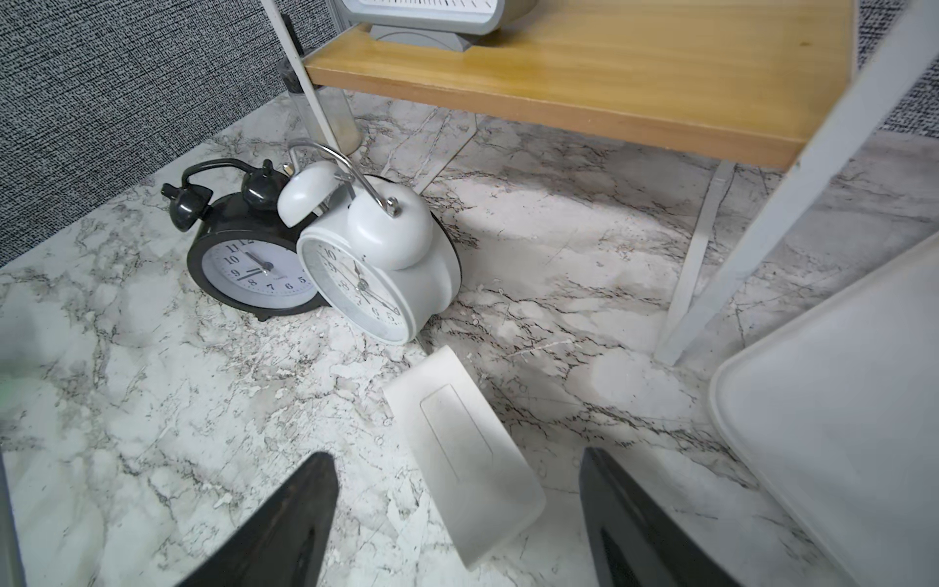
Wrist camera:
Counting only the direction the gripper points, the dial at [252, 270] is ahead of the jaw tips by 19.0 cm.
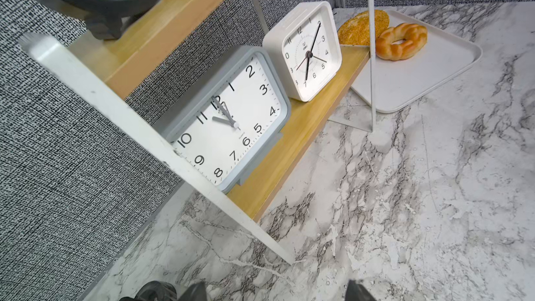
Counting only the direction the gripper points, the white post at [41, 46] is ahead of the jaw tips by 3.8 cm.
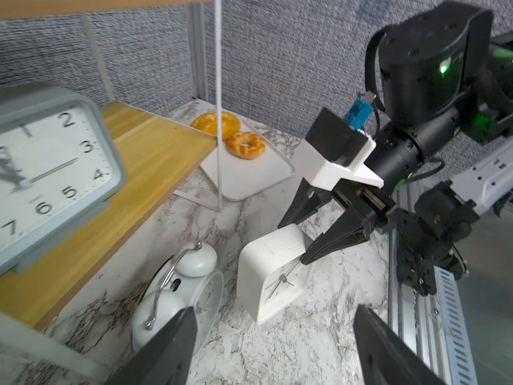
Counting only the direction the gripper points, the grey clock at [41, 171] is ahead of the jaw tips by 10.0 cm.
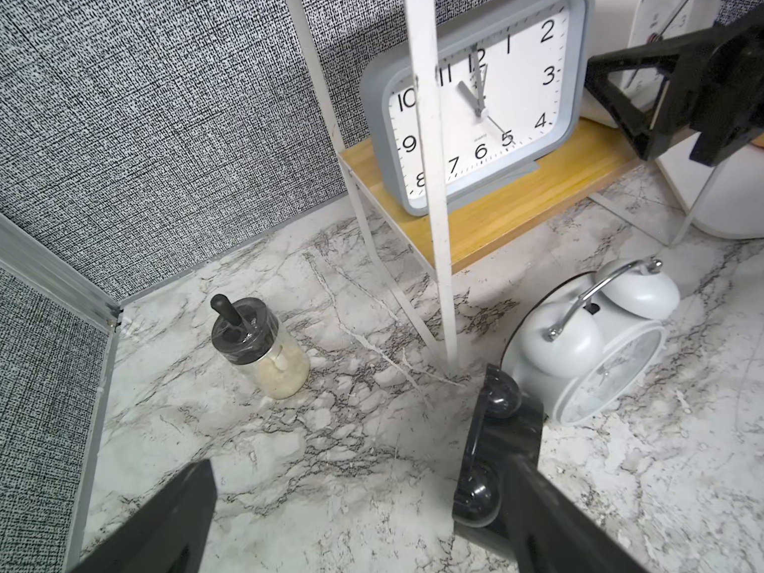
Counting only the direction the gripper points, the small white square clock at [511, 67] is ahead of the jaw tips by 18.7 cm.
